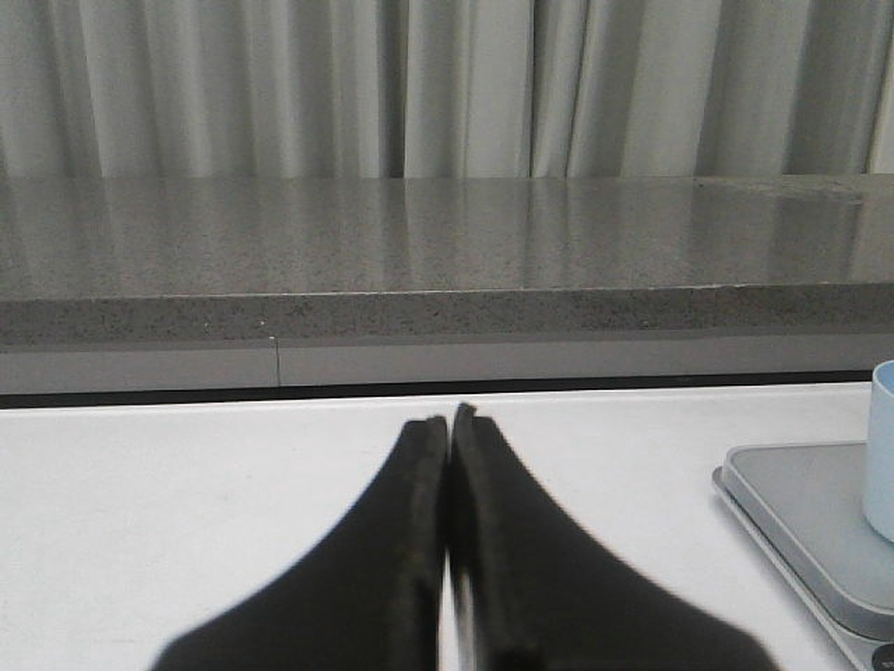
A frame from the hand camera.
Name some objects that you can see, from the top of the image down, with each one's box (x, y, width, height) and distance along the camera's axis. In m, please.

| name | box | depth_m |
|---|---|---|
| gray curtain | [0, 0, 894, 178] | 1.105 |
| gray kitchen scale | [714, 443, 180, 228] | 0.391 |

